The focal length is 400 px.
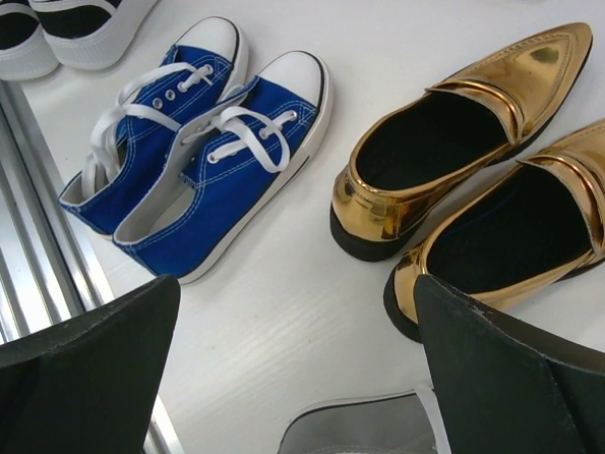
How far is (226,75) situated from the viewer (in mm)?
387

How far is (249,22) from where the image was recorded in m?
0.451

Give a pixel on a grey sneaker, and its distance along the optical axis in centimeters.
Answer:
(365, 434), 25.9 centimeters

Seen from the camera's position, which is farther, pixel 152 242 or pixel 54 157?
pixel 54 157

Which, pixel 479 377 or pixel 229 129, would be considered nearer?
pixel 479 377

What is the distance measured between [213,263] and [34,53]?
1.040 ft

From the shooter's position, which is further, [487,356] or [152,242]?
[152,242]

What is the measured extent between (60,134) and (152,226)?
209 mm

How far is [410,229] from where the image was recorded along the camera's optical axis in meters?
0.304

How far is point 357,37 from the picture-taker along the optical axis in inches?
16.76

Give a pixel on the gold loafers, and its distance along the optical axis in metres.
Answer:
(468,159), 0.284 metres

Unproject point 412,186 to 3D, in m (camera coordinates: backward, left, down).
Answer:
(-0.270, -0.075, -0.027)

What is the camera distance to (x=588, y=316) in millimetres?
307

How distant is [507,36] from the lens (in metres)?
0.404

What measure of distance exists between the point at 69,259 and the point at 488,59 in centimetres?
42.8

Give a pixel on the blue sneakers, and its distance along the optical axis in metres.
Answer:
(198, 169), 0.330 metres

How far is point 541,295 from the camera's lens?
31.7cm

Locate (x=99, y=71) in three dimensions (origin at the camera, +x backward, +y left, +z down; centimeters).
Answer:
(-45.4, 23.2, -17.7)

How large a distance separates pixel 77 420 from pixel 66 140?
0.420 meters

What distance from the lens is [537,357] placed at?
7.6 cm
